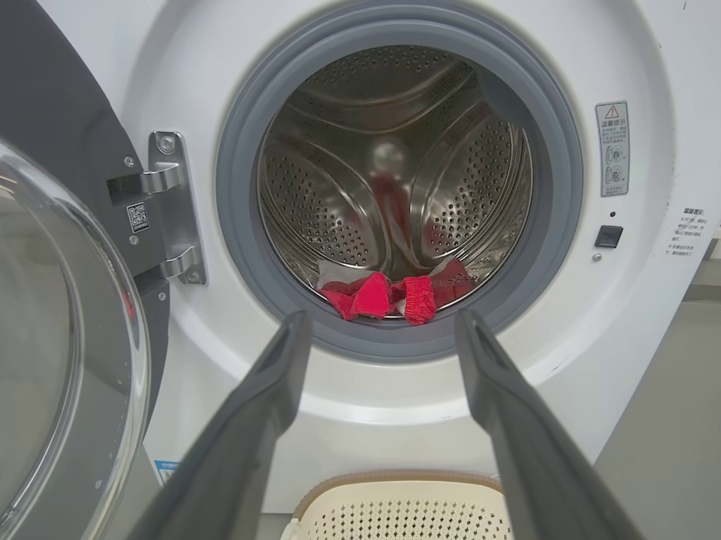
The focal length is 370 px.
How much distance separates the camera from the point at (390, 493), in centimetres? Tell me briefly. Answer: The z-distance from the camera to the point at (390, 493) is 46.7 cm.
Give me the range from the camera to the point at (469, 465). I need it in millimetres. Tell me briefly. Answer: The range from the camera to the point at (469, 465) is 448 mm.
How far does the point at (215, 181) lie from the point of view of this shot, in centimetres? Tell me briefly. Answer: In camera coordinates, the point at (215, 181) has a depth of 33.0 cm.
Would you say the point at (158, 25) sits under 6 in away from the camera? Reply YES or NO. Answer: NO
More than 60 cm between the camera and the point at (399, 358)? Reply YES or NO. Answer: NO
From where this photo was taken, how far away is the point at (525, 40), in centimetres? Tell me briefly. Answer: The depth of the point at (525, 40) is 26.7 cm.
